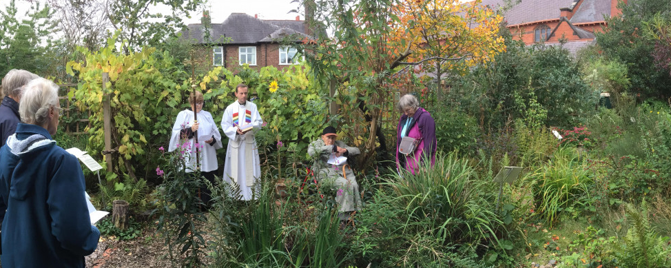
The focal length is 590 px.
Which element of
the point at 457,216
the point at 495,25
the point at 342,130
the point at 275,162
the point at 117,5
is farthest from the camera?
the point at 495,25

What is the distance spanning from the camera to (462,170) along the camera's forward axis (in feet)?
21.0

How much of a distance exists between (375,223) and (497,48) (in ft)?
23.3

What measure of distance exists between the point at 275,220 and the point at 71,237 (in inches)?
100

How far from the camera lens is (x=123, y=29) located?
379 inches

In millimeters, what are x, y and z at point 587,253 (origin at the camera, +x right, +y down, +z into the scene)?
(2180, 1035, 4995)

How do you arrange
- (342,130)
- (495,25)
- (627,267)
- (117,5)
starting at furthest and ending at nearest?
(495,25) → (117,5) → (342,130) → (627,267)

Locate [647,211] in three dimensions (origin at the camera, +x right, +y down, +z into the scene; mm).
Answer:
(3310, 819, 6150)

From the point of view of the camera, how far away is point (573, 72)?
12.6m

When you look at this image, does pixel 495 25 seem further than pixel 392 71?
Yes

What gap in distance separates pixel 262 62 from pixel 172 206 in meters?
40.2

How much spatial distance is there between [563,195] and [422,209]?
2.13 m

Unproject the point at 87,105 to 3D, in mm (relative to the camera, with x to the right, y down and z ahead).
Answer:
(-3734, -433, 8933)

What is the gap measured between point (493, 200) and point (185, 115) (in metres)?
4.47

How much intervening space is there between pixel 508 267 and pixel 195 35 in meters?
40.4

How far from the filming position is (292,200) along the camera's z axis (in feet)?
19.3

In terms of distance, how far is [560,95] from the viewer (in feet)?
38.6

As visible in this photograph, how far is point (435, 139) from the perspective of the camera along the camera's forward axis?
24.0ft

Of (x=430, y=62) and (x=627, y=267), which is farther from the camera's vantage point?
(x=430, y=62)

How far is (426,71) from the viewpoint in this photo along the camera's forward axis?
29.6 ft

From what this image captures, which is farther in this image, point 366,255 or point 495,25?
point 495,25

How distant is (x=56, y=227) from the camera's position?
2.75m

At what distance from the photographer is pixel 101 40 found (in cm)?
1818
